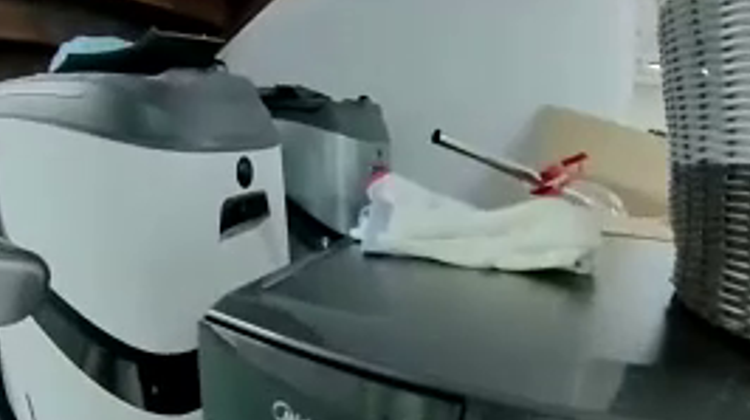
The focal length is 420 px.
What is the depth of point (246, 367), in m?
0.28
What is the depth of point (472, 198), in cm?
164.2
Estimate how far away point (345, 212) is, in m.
1.25
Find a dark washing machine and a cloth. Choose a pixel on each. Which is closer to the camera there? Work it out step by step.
Dark washing machine: at (596, 376), depth ≈ 22.9 cm
Cloth: at (410, 221), depth ≈ 50.8 cm
Compare the depths: 22.9 < 50.8
Answer: dark washing machine
